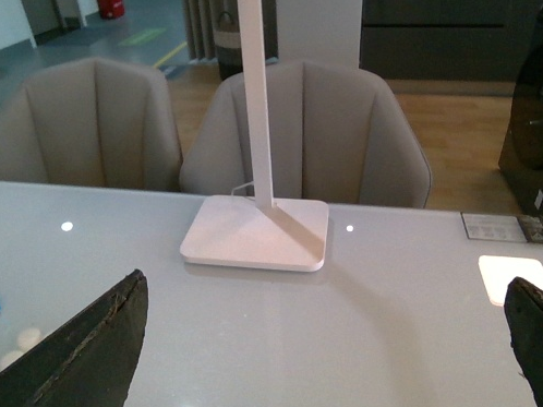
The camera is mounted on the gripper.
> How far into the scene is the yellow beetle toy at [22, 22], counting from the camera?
no yellow beetle toy visible
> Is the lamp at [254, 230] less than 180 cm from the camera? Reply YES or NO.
YES
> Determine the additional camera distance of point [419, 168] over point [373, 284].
around 22 cm
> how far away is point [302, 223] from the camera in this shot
around 73 cm
